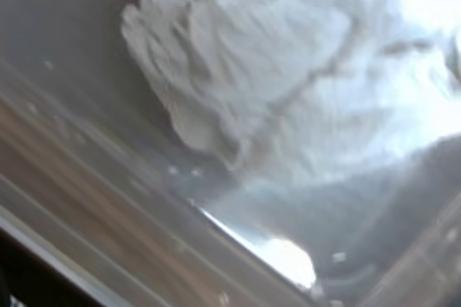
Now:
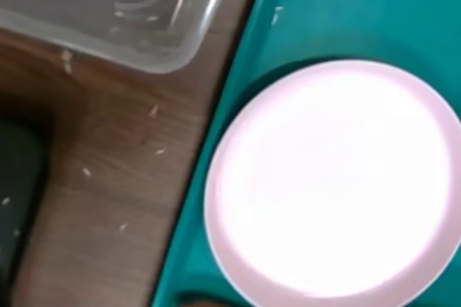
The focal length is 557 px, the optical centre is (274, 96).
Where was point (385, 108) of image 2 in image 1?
out of view
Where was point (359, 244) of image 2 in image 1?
out of view
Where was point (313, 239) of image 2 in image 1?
out of view
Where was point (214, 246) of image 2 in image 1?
out of view
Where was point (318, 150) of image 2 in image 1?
out of view
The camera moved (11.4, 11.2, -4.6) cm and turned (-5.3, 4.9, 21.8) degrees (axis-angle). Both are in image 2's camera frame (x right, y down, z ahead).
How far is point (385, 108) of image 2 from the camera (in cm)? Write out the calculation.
Same point in image 1: out of view, so can't triangulate
Estimated depth ≈ 37.5 cm
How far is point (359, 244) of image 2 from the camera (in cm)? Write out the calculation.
Same point in image 1: out of view, so can't triangulate
Estimated depth ≈ 39.5 cm
